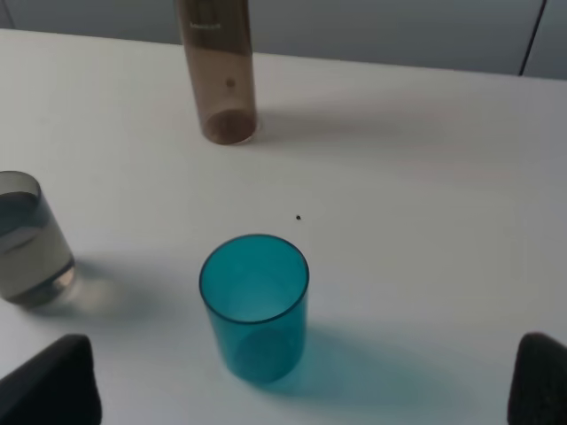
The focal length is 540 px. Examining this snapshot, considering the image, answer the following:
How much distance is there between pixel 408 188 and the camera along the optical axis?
526 mm

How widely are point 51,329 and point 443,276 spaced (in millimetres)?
317

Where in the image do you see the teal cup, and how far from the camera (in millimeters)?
(255,305), 414 millimeters

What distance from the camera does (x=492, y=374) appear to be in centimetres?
39.5

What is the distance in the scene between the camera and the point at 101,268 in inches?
18.20

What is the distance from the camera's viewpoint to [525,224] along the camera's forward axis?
49.2 centimetres

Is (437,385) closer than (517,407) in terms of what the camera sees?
No

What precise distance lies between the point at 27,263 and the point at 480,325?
1.130 feet

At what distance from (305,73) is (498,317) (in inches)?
14.78

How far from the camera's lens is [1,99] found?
631 millimetres

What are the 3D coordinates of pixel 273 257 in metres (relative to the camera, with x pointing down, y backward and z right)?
(0.030, -0.376, -0.009)

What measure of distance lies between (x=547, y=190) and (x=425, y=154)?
0.119 metres

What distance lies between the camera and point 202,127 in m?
0.577

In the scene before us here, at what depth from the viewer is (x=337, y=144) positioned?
22.53 inches

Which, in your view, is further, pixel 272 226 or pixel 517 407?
pixel 272 226

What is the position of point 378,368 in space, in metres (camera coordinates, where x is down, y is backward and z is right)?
(0.114, -0.398, 0.068)

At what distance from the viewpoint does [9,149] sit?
572 mm

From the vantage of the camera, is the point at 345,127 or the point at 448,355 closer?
the point at 448,355
